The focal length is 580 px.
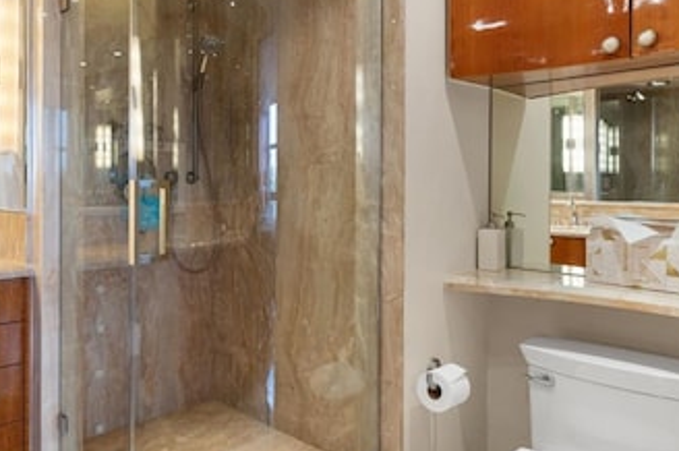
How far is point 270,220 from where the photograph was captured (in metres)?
2.47

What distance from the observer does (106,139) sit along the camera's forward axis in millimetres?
2086

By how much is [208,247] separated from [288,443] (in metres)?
0.92

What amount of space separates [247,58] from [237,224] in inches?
28.0

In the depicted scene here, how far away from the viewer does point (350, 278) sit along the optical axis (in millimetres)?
2171

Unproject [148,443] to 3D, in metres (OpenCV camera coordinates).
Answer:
(-0.80, 0.90, 2.36)

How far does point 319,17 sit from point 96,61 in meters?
0.93

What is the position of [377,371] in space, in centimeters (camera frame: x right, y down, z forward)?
(10, 44, 184)

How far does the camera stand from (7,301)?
1.92 metres

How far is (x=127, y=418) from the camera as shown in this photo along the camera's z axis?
223cm

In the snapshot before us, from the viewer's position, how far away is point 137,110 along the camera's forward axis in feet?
6.59

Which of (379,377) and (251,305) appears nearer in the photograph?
(379,377)

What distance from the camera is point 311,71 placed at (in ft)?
7.84

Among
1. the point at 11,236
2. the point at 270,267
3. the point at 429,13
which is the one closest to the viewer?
the point at 429,13

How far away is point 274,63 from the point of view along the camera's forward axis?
7.83 feet

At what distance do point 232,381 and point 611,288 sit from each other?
163cm

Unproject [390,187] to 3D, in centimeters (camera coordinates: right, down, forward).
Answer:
(14, -12, 177)

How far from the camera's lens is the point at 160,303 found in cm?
240

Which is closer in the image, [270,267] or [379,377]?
[379,377]

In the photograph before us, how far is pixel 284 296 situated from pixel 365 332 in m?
0.74

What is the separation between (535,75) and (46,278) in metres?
1.81

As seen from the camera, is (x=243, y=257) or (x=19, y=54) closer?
(x=19, y=54)

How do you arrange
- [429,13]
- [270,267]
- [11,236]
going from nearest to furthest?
[429,13], [11,236], [270,267]
